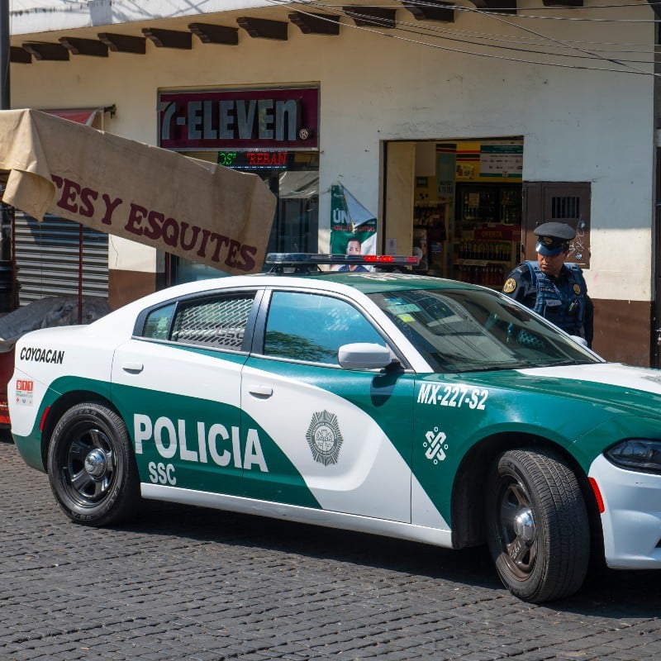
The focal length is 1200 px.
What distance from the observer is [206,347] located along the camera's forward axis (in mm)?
6691

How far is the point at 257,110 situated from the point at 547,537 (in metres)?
11.1

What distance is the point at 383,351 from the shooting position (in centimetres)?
584

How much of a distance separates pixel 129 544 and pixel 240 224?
4.38m

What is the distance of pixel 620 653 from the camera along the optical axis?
15.7 feet

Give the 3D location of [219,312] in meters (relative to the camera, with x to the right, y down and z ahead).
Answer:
(-0.63, -0.10, 6.79)

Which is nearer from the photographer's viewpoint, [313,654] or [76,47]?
[313,654]

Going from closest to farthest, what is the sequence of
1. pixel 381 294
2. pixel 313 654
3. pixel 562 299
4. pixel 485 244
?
pixel 313 654, pixel 381 294, pixel 562 299, pixel 485 244

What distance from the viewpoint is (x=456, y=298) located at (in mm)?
6586

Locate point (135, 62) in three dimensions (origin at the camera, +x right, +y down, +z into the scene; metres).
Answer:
(-2.73, -3.74, 16.73)

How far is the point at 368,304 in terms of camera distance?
6215 mm

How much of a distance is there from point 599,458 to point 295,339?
6.19 ft

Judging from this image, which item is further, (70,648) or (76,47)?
(76,47)

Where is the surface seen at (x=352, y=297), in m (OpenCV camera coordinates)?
(0.12, -0.18, 6.30)

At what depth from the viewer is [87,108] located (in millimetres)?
17375

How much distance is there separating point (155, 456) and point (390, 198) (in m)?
8.44

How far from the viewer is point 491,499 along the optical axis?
5613 mm

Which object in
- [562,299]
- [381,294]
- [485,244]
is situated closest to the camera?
[381,294]

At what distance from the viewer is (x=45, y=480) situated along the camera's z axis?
8.45m

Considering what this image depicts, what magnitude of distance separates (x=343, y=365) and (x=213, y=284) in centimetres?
126

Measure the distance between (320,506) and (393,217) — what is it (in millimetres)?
8970

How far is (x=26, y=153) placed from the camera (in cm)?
883
